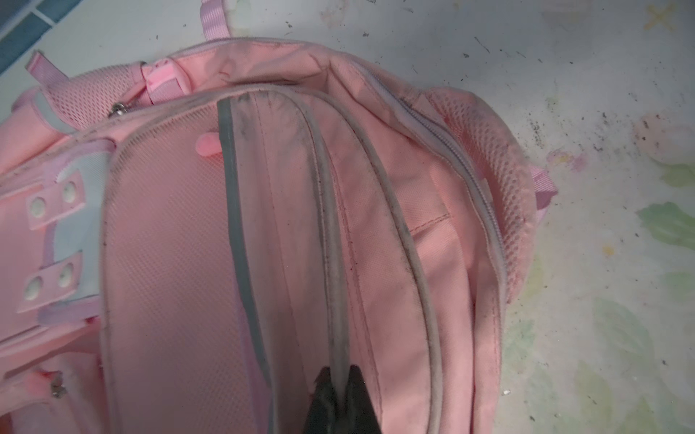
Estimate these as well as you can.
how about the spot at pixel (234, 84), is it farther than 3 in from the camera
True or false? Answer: true
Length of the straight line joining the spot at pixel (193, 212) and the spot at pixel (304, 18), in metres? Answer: 0.216 m
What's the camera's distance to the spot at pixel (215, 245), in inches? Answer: 4.8 in
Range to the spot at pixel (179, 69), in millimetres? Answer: 176 mm
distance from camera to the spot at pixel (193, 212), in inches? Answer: 5.1 in
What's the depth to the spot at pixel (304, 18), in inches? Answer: 9.2 in
